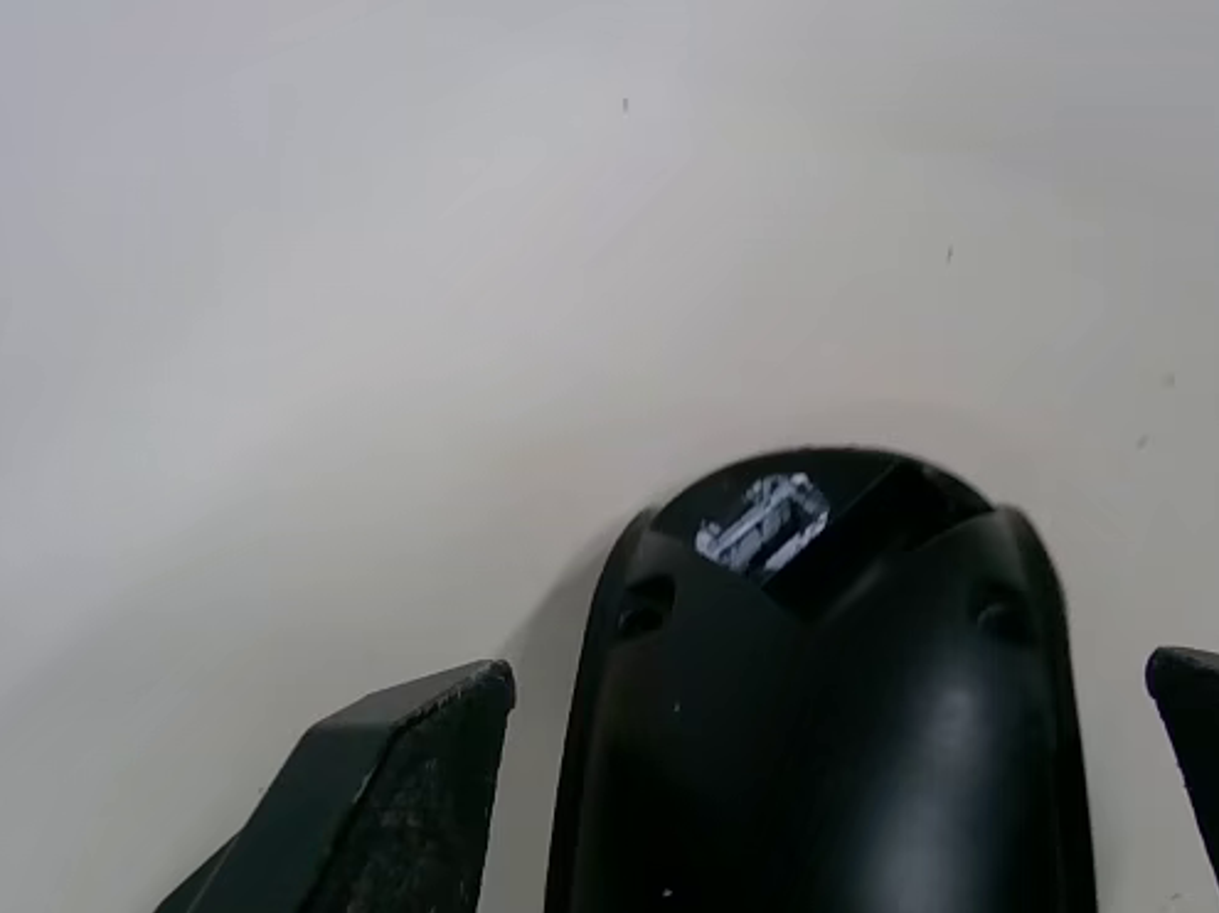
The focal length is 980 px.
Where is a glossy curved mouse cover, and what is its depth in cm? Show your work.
Position in the image: (732, 739)
Edge pixels: (557, 815), (1084, 815)
Apparent span = 1084 - 557 = 527 px
Real span ~ 5.4 cm
Distance = focal length * real span / apparent span = 980 * 5.4 / 527 = 10.0 cm
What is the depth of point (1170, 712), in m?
0.10
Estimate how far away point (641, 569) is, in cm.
11.6
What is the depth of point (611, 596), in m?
0.12
